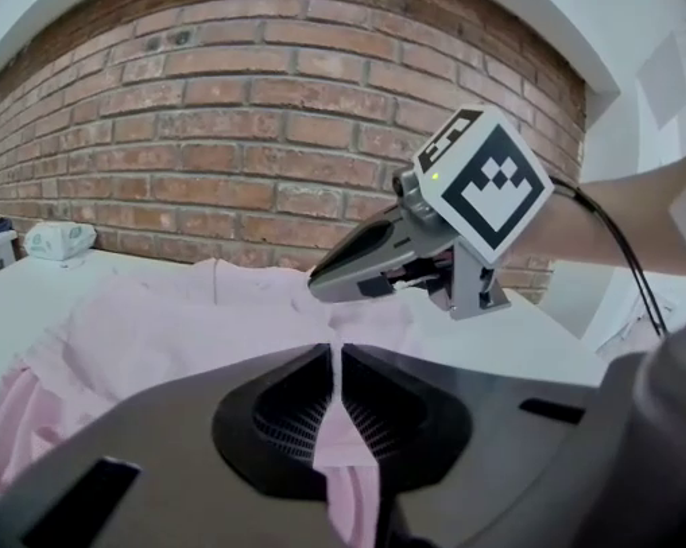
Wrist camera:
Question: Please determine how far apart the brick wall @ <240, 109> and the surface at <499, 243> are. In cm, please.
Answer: Around 37.8 cm

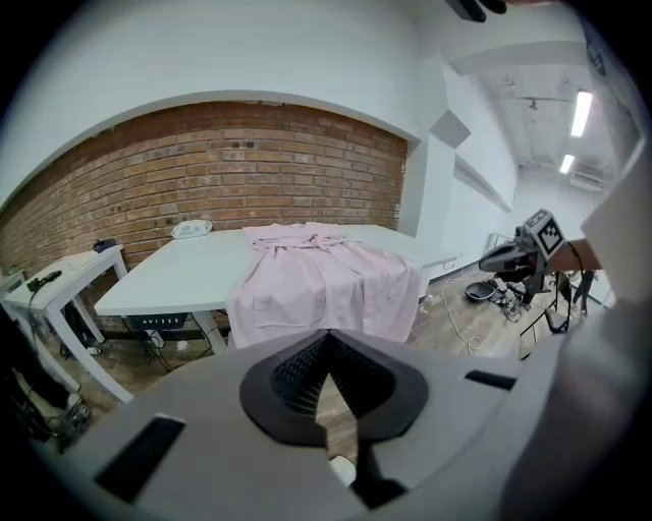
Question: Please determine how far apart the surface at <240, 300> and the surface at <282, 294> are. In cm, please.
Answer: Around 7.6 cm

